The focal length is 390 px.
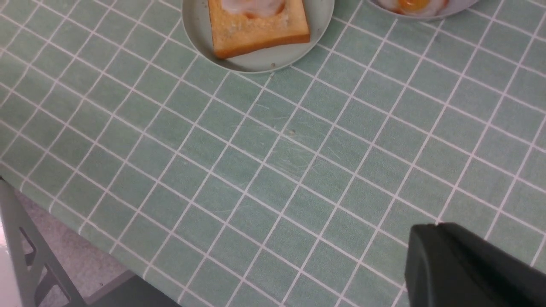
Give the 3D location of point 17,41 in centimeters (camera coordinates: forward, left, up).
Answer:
(53.8, 36.6, 16.6)

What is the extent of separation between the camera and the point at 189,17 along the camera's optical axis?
49.0 cm

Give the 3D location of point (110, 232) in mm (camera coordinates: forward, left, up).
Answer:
(451, 198, -84)

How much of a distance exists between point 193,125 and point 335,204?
0.196 metres

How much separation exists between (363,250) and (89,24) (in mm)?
463

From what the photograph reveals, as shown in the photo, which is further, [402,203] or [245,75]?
[245,75]

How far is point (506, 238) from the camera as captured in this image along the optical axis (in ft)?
1.304

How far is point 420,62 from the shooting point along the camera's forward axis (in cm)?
45.7

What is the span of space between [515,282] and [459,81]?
0.409 metres

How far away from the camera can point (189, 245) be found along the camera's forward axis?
436 mm

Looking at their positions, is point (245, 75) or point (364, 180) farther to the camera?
point (245, 75)

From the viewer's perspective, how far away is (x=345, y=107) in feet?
1.488

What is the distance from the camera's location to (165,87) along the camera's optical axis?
0.490 metres

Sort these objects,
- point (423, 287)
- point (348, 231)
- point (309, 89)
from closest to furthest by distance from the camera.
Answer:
point (423, 287) < point (348, 231) < point (309, 89)

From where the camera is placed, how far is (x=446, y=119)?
1.430ft

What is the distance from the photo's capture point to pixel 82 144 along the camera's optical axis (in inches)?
19.07

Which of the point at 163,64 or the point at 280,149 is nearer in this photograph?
the point at 280,149

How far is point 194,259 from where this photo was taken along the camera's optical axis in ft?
1.415

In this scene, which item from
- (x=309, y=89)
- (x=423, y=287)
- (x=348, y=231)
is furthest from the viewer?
(x=309, y=89)

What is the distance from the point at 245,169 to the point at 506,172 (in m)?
0.284

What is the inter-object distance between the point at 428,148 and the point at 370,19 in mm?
175

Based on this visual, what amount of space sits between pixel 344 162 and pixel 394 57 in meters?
0.142

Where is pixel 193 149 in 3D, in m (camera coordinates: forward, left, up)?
(0.464, 0.105, 0.014)
